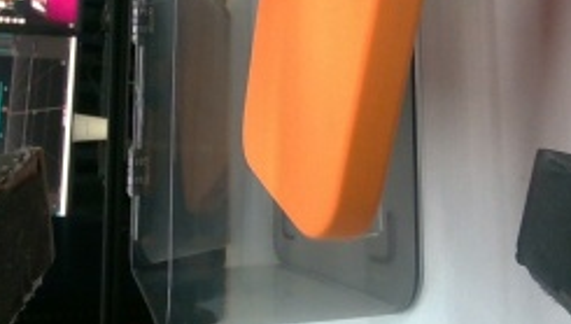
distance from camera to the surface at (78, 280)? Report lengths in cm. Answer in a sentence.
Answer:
The surface at (78, 280) appears at a camera distance of 152.7 centimeters.
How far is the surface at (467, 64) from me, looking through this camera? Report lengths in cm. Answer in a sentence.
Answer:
Along the camera's viewing axis, the surface at (467, 64) is 18.1 centimeters out.
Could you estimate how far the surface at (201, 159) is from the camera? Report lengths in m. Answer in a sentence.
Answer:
Looking through the camera, the surface at (201, 159) is about 0.172 meters away.
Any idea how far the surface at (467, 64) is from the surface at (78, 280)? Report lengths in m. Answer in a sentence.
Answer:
The direct distance between the surface at (467, 64) and the surface at (78, 280) works out to 1.572 meters.
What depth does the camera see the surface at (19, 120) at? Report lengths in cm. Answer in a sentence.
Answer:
From the lens, the surface at (19, 120) is about 147.9 centimeters away.
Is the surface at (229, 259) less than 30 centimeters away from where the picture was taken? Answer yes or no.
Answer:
yes
